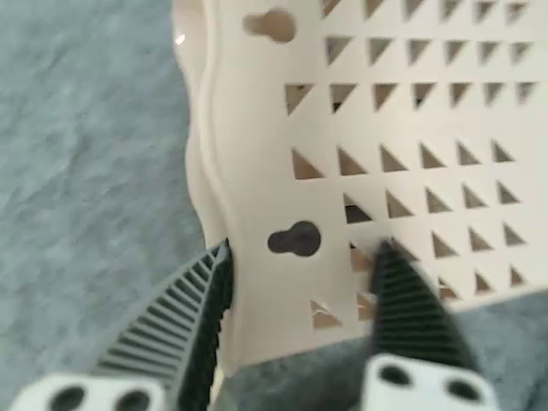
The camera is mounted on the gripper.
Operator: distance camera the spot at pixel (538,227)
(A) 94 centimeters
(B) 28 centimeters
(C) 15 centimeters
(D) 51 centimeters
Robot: (C) 15 centimeters
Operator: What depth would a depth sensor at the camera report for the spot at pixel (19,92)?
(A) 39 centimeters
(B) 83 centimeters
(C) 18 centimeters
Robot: (C) 18 centimeters
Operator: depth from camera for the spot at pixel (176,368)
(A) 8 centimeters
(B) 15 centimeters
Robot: (A) 8 centimeters
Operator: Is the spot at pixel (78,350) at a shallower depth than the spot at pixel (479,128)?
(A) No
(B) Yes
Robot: (A) No
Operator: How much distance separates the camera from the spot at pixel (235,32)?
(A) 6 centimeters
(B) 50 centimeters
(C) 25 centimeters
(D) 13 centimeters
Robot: (D) 13 centimeters
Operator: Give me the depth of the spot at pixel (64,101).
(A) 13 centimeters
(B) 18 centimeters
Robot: (B) 18 centimeters
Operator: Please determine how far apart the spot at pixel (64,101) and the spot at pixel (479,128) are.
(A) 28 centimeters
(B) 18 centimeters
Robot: (B) 18 centimeters
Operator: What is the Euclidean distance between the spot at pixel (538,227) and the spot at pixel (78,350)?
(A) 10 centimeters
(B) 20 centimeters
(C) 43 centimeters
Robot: (B) 20 centimeters
